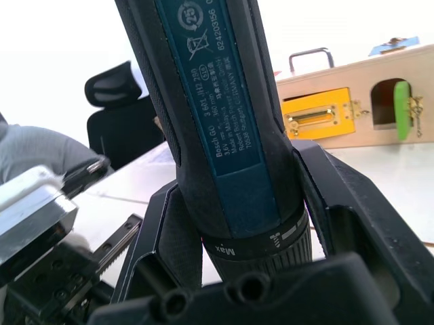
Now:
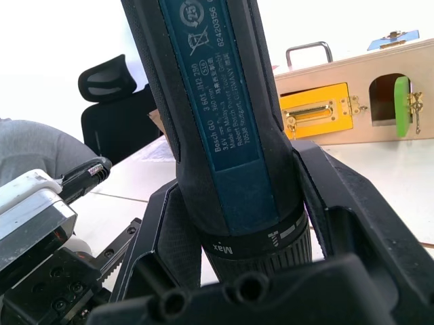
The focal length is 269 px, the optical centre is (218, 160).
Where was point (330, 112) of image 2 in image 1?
[332, 116]
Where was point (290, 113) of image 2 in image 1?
[293, 117]
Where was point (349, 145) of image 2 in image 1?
[351, 149]
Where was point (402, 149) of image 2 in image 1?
[404, 153]
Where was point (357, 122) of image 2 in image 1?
[359, 126]
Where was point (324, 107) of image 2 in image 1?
[326, 112]
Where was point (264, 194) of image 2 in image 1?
moved
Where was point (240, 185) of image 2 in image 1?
moved
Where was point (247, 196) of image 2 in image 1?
moved
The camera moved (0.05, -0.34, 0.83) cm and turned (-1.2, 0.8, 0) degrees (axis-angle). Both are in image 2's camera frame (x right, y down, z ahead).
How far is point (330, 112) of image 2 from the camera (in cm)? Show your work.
Match in image 1: (332, 116)
Lens distortion: small
Corrected for the turn = (332, 116) rotated by (1.2, -0.8, 0) degrees = (328, 110)
Parallax in x = 328 − 330 = -2 px, too small to triangulate
Estimated depth ≈ 37.5 cm
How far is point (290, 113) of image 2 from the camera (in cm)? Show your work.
Match in image 1: (293, 117)
Lens distortion: small
Corrected for the turn = (293, 117) rotated by (1.2, -0.8, 0) degrees = (289, 111)
Parallax in y = 111 − 113 = -2 px, too small to triangulate
Estimated depth ≈ 38.5 cm
